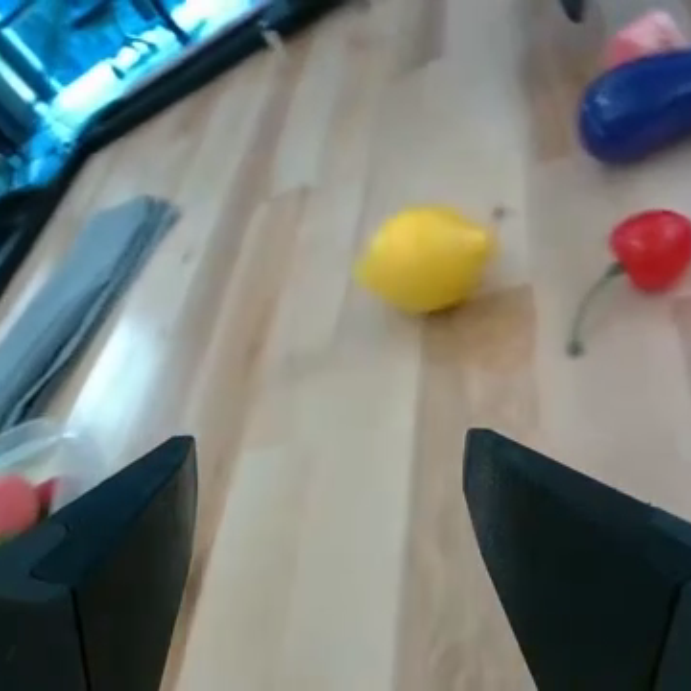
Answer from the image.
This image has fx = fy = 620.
<question>Suppose the lemon gets carried past the cherry @ (649,244) to its far side. Would it go left or right across the image?
A. left
B. right</question>
<answer>B. right</answer>
<question>Which side edge of the image, right or left, would the cherry @ (649,244) reach if pushed sideways along the longest route out?
A. left
B. right</question>
<answer>A. left</answer>
